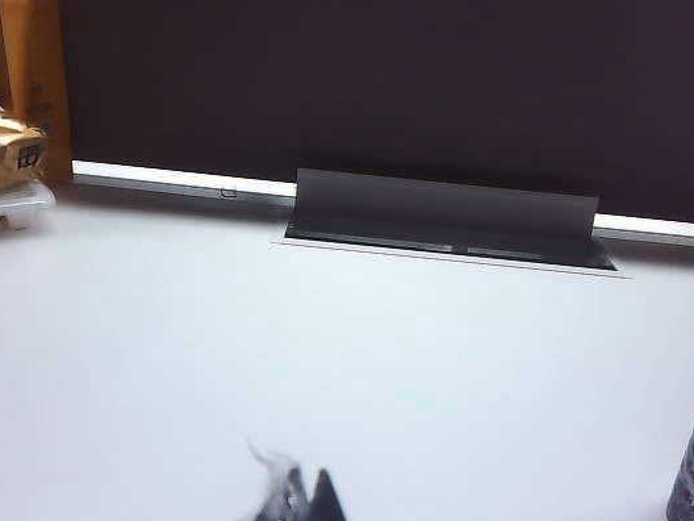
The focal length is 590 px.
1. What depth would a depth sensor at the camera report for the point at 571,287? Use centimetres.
60.8 cm.
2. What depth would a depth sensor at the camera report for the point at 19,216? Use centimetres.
60.8 cm.
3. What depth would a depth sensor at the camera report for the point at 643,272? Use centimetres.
65.7 cm.
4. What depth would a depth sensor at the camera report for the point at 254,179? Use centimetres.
76.3 cm.
